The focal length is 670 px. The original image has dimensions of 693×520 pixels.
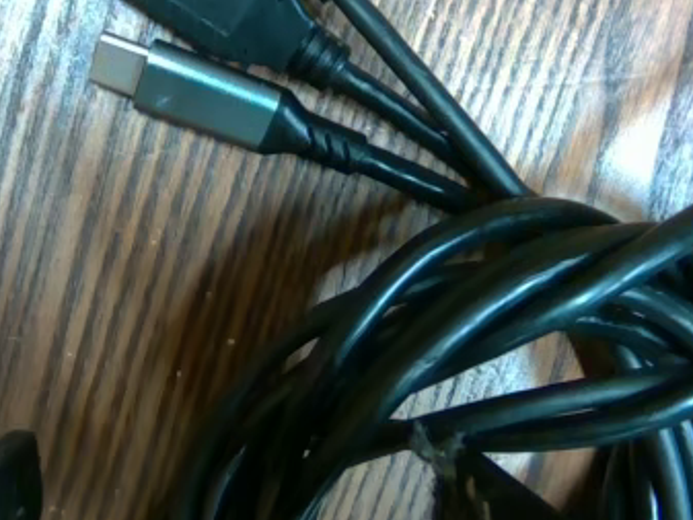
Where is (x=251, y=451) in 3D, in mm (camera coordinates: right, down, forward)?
(-14, 28, 99)

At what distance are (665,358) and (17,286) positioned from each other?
98mm

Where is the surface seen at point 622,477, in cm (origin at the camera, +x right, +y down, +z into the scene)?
(4.6, 3.7, 12.2)

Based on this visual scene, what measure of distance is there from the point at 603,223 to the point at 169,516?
84mm

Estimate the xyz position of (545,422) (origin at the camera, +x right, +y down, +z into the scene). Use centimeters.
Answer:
(2.7, 2.2, 9.8)

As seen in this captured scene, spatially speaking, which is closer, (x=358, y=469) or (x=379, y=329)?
(x=379, y=329)

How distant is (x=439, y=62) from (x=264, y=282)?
4.6 centimetres

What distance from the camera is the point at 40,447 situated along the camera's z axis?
0.353 feet

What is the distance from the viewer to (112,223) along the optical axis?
0.103 metres

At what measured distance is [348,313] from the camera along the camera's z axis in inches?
3.59

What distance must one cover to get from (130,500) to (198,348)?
3.0 centimetres

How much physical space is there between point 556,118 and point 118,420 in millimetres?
90

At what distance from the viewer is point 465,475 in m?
0.089

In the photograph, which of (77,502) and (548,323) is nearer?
(548,323)

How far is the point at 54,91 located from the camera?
0.098 metres

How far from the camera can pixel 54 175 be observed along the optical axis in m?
0.100

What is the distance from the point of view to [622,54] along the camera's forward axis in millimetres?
118

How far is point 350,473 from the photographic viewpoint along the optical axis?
12.2 centimetres

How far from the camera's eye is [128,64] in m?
0.098

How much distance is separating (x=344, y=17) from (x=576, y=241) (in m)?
0.049

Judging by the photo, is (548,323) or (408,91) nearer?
(548,323)
